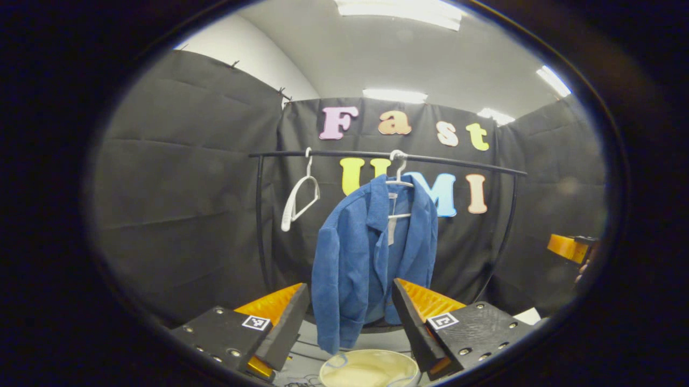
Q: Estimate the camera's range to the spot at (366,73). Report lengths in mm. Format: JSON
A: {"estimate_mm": 1951}
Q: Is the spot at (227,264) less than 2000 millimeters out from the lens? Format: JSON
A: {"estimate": true}
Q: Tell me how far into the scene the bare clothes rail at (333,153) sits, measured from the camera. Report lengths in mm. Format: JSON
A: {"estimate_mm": 477}
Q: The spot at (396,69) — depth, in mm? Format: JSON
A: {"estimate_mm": 1726}
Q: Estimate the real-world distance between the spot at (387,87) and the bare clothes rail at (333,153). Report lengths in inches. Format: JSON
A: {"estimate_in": 109.0}
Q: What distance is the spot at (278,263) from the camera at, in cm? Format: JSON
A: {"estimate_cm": 111.4}
